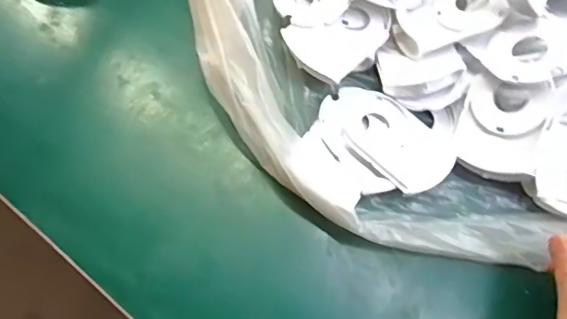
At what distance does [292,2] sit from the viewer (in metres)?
0.412

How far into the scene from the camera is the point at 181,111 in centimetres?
39.1

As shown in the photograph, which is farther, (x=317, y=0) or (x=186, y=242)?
(x=317, y=0)

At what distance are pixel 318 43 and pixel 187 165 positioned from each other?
0.136 m

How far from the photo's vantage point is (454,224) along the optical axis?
370 millimetres

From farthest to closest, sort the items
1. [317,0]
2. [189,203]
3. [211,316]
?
[317,0]
[189,203]
[211,316]

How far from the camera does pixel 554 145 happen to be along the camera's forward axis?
36.8 cm

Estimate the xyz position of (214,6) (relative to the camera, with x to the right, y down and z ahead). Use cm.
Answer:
(-5.1, -11.2, 38.0)

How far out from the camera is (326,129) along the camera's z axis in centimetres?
38.4

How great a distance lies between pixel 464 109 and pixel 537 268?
0.407ft

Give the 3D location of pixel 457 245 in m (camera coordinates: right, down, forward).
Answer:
(0.120, 0.059, 0.360)

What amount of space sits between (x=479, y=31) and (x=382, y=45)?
7.1cm

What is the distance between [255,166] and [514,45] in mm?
203

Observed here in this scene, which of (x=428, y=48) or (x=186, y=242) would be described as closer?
(x=186, y=242)

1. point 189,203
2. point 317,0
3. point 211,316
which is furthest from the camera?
point 317,0

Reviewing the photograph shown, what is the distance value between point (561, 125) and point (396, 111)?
113mm

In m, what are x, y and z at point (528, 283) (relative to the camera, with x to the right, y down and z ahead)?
(0.174, 0.088, 0.374)

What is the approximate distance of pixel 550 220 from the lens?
1.275 ft

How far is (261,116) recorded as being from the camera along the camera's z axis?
0.358 meters

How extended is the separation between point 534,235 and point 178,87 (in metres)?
0.283

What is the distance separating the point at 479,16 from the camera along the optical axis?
1.281ft

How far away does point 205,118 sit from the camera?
0.391 metres
